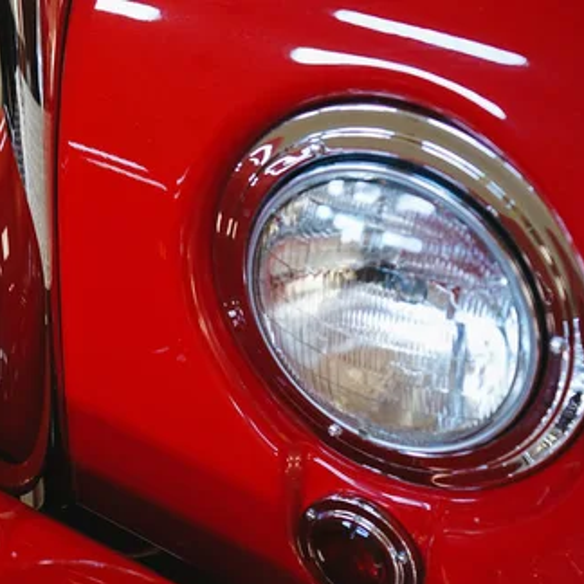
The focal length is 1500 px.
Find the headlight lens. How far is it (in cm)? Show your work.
Position in the image: (393, 307)
Edges: (278, 191), (509, 422)
Apparent size = sqrt((509 - 278)^2 + (422 - 191)^2) = 327 px
Real size: about 17.2 cm
Distance from the camera = focal length * real size / apparent size = 1500 * 17.2 / 327 = 78.9 cm
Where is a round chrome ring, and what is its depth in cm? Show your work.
Position in the image: (498, 208)
Edges: (274, 128), (577, 428)
Apparent size = sqrt((577 - 274)^2 + (428 - 128)^2) = 426 px
Real size: about 21.8 cm
Distance from the camera = focal length * real size / apparent size = 1500 * 21.8 / 426 = 76.8 cm
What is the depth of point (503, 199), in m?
0.74
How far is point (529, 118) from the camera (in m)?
0.73
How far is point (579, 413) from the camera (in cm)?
76.1
